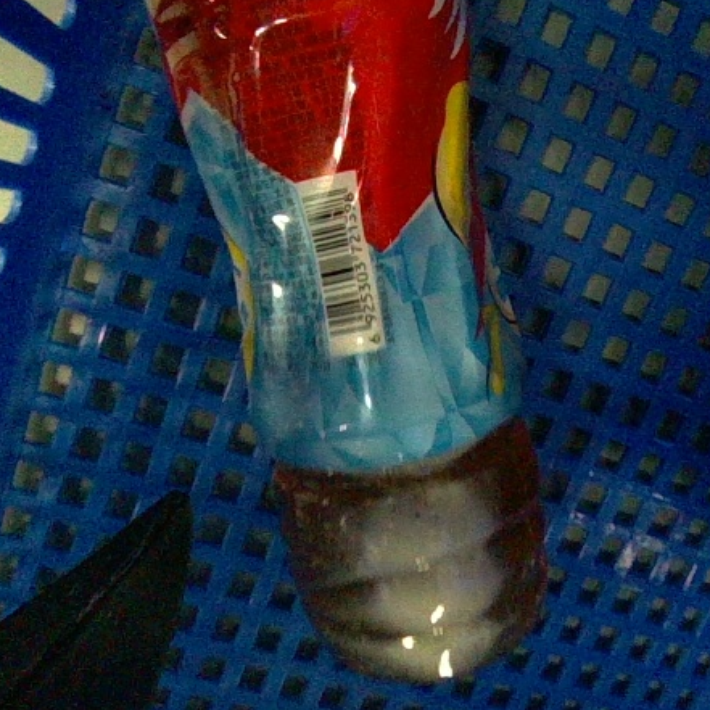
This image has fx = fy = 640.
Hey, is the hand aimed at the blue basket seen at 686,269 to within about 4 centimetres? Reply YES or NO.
NO
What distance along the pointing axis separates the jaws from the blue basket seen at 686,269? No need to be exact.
Looks like 10 centimetres.
